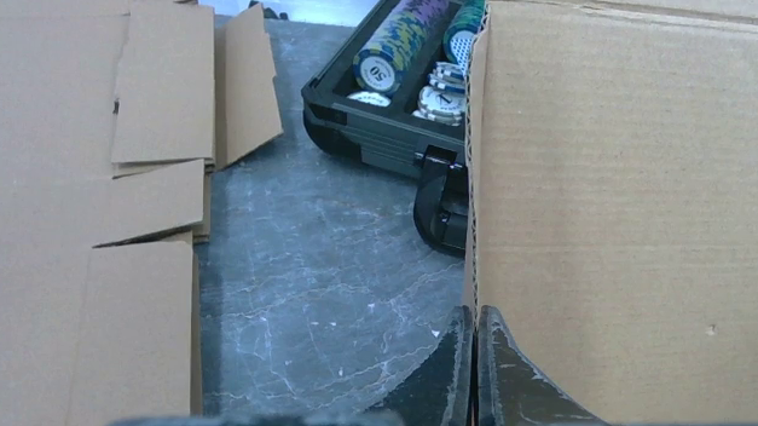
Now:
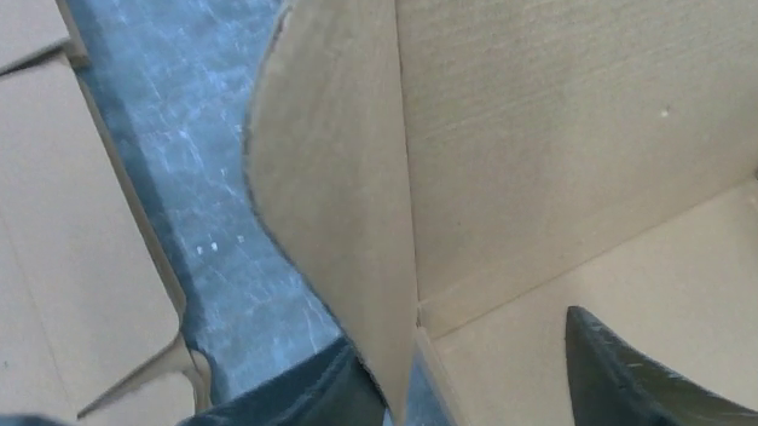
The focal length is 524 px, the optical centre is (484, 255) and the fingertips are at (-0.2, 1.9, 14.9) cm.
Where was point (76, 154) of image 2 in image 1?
[163, 324]
